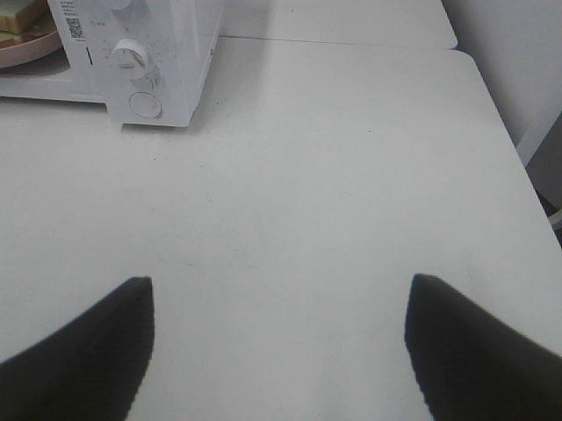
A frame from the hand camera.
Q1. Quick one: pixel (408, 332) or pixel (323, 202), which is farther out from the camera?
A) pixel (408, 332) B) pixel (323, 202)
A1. B

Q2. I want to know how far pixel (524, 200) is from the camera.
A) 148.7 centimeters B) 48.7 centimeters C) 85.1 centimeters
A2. B

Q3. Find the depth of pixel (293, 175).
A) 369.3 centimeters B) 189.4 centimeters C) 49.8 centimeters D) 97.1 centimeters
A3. C

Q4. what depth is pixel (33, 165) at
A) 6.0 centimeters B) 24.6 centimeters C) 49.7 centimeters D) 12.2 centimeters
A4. C

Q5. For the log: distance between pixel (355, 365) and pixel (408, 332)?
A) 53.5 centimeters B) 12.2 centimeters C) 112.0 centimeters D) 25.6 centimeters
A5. D

